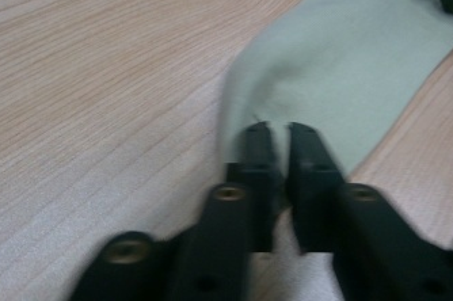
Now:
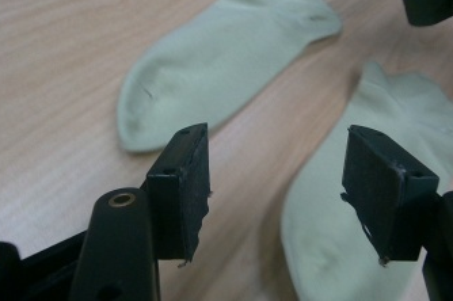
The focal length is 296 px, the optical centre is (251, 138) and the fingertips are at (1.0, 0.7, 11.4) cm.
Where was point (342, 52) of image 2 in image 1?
out of view
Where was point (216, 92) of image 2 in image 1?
[345, 113]
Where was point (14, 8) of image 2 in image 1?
out of view
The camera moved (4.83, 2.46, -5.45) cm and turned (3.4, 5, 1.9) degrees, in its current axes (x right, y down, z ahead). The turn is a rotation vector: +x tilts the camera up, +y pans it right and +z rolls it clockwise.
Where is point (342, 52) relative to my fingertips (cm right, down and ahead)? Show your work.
In image 1: out of view, so can't triangulate
Depth ~ 22.7 cm
Right of the camera ~ 7.1 cm
Down from the camera ~ -6.7 cm
Offset = (right, down, depth) - fingertips = (7.1, -6.7, 22.7) - (1.0, 0.7, 11.4) = (6.1, -7.4, 11.3) cm
If I closed now, would that point be between the fingertips? no
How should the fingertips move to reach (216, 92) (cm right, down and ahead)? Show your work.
In image 1: (345, 113)
Lens distortion: small
With the camera's turn undone = (345, 113) rotated by (-3.4, -5, -1.9) degrees = (316, 128)
Parallax in x = 316 - 216 = 100 px
Pixels from centre = 316 - 251 = 65 px
Depth = (focal length * move right - pixels from centre * move ahead) / parallax = (296 * 4.83 - 65 * (-5.45)) / 100 = (1429.68 - (-354.25)) / 100 = 1783.93 / 100 = 17.8 cm
Right of the camera = (x - centre x) * depth / focal length = (216 - 251) * 17.8 / 296 = -2.1 cm
Down from the camera = (y - centre y) * depth / focal length = (92 - 138) * 17.8 / 296 = -2.8 cm
Offset = (right, down, depth) - fingertips = (-2.1, -2.8, 17.8) - (1.0, 0.7, 11.4) = (-3.1, -3.5, 6.4) cm
If I closed now, would that point be between the fingertips? no
